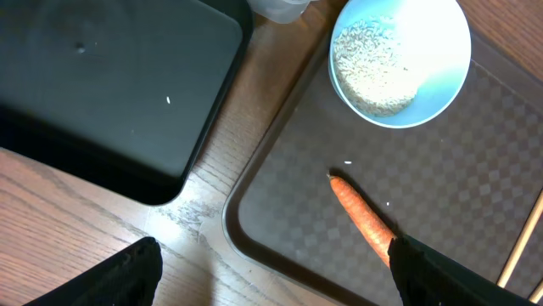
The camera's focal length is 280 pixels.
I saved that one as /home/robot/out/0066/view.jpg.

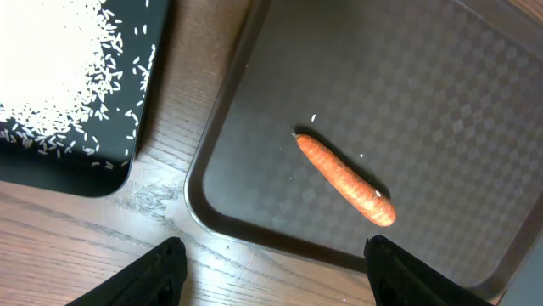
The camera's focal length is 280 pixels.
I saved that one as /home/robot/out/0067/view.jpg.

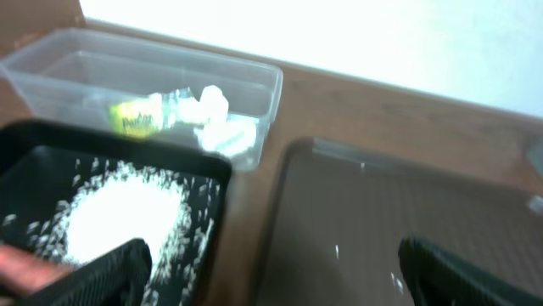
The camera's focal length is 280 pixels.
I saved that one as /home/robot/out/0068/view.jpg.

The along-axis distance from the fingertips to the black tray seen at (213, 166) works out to 23.7cm.
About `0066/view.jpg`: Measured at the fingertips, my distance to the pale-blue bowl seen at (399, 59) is 23.6cm.
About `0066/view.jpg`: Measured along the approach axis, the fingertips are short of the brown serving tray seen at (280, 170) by 16.8cm.
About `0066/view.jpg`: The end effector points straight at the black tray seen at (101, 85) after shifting 15.7cm left and 1.8cm up.
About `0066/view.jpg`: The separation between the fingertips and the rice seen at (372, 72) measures 21.1cm.
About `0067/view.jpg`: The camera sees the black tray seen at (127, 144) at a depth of 23.5cm.
